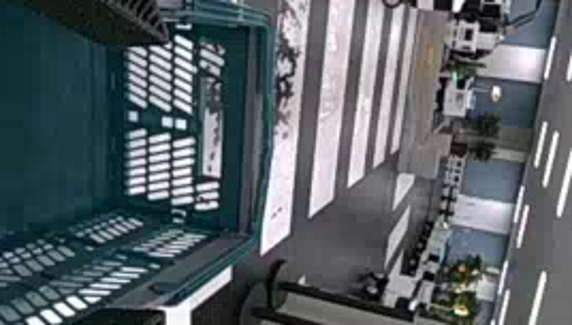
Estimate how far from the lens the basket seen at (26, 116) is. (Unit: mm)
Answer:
Roughly 366mm
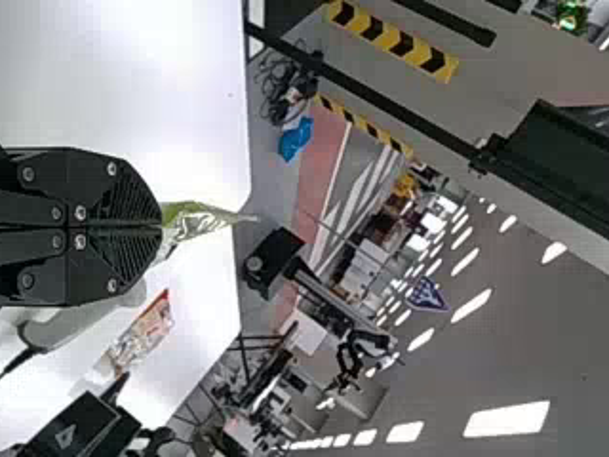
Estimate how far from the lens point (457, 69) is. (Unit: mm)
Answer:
Roughly 2183mm
